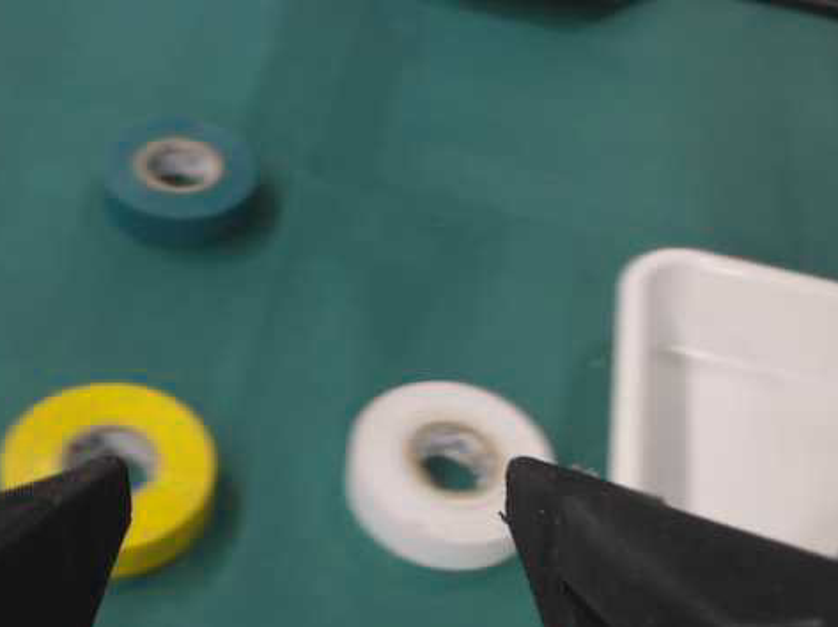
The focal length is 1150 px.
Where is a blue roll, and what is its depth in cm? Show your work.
Position in the image: (181, 178)
Endpoints: (105, 181), (256, 181)
Size in pixels = 256 - 105 = 151 px
Actual size: about 6.7 cm
Distance from the camera = focal length * actual size / size in pixels = 1150 * 6.7 / 151 = 51.0 cm
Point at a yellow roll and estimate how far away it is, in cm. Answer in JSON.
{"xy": [174, 500], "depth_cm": 40.5}
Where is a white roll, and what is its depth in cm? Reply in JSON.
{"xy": [438, 526], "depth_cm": 41.3}
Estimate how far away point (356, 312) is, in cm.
49.8
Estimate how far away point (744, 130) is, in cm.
62.4
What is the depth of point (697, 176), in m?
0.592
